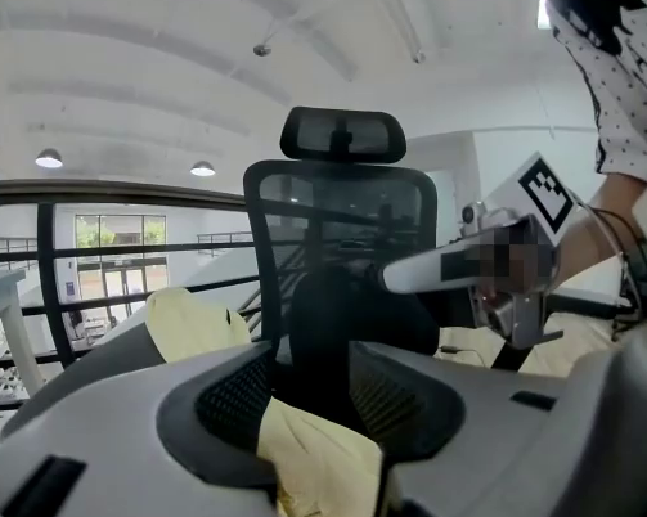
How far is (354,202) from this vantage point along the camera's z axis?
49.3cm

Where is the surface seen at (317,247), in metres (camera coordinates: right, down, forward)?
(-0.015, -0.026, 0.452)

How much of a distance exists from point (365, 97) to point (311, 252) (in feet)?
10.682

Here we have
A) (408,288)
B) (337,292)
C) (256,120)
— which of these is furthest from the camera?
(256,120)

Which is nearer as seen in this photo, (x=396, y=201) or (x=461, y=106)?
(x=396, y=201)

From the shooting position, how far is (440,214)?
3766 millimetres

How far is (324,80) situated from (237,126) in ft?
7.524

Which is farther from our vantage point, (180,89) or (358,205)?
(180,89)

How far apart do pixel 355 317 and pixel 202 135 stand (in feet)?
17.186

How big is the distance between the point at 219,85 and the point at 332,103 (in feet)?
6.818

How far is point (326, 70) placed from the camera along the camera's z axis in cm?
232.6

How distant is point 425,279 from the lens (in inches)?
5.95

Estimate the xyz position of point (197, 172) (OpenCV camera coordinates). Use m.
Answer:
(-2.583, -1.750, 3.264)

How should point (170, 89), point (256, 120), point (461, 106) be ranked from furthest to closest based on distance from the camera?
1. point (256, 120)
2. point (170, 89)
3. point (461, 106)

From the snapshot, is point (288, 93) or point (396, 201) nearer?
point (396, 201)

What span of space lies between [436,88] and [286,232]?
119.81 inches

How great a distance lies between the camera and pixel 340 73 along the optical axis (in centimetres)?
225.0

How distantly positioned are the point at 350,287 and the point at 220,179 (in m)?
6.000

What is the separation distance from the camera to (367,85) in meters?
2.356

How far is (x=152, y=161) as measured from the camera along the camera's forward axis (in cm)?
368.7

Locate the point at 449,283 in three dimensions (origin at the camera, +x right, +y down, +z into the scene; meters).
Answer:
(0.100, 0.021, 0.140)

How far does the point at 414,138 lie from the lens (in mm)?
2152

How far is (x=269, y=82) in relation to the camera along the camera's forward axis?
8.454 feet
